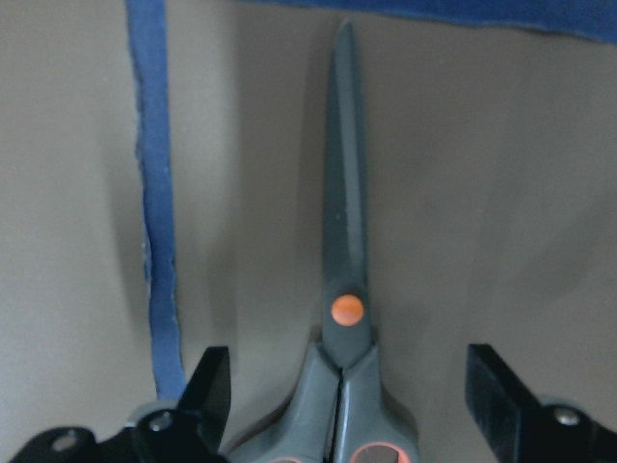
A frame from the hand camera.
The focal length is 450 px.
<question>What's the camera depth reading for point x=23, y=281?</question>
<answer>The camera is separated from point x=23, y=281 by 0.137 metres.</answer>
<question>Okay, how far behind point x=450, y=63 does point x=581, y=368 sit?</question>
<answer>Relative to the camera, point x=581, y=368 is deeper than point x=450, y=63 by 0.045 metres.</answer>
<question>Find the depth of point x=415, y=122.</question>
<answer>The camera sees point x=415, y=122 at a depth of 0.124 metres.</answer>
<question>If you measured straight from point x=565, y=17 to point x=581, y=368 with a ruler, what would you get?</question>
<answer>Going straight from point x=565, y=17 to point x=581, y=368 covers 0.121 metres.</answer>
